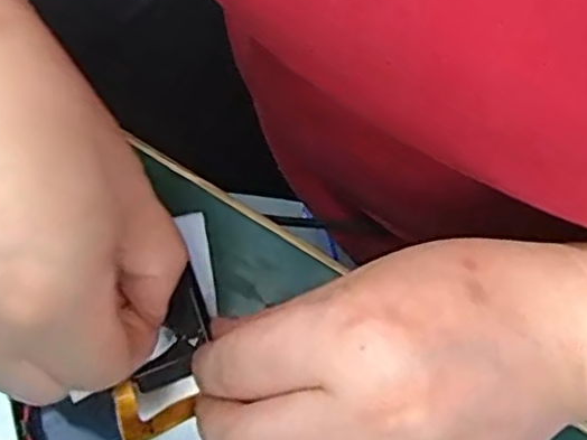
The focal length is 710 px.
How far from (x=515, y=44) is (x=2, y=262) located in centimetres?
14.3

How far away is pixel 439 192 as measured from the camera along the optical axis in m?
0.28

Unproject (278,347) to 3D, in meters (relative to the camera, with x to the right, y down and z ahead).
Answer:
(-0.004, 0.035, 0.202)

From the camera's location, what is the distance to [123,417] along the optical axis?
0.26m

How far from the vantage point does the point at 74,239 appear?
0.19 metres

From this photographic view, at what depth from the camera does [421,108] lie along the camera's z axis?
216mm

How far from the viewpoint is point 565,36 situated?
172 millimetres

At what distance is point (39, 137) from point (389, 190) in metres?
0.16

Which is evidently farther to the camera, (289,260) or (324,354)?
(289,260)

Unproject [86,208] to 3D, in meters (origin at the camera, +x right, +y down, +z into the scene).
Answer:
(-0.055, -0.003, 0.196)

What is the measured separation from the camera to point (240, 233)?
0.28 metres

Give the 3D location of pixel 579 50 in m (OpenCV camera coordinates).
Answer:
(0.071, -0.042, 0.171)

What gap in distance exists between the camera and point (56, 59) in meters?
0.21

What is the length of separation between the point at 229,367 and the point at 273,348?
18 mm

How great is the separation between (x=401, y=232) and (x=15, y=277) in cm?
20.0

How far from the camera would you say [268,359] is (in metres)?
0.20

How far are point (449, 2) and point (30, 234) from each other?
12.5 cm

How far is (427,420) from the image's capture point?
0.19 meters

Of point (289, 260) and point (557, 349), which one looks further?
point (289, 260)
